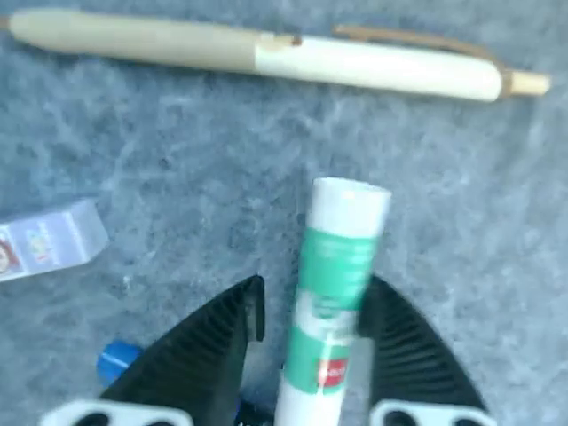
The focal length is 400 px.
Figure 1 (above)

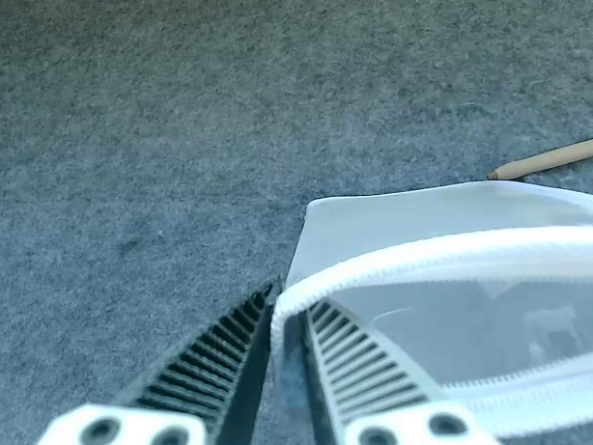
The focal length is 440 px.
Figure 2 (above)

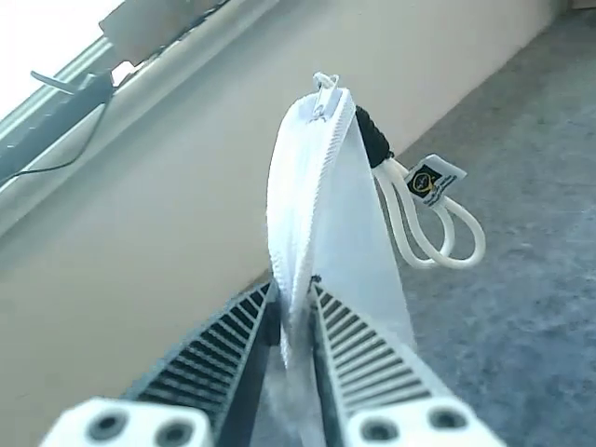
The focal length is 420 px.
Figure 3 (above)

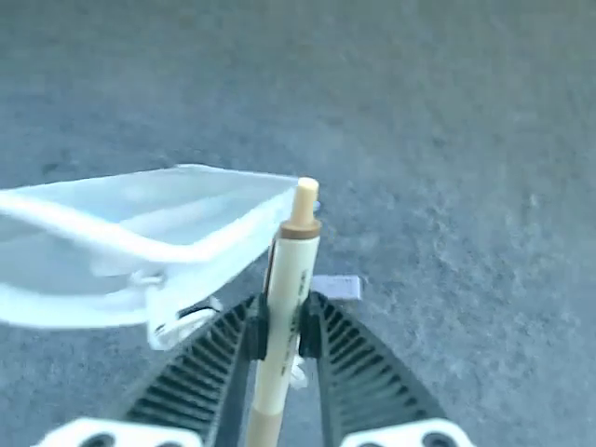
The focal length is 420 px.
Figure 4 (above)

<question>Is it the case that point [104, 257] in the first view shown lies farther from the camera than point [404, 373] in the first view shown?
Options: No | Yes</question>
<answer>Yes</answer>
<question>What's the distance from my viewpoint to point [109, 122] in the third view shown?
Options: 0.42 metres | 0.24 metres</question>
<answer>0.42 metres</answer>
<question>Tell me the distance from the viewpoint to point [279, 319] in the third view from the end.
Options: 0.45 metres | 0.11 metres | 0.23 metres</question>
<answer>0.11 metres</answer>
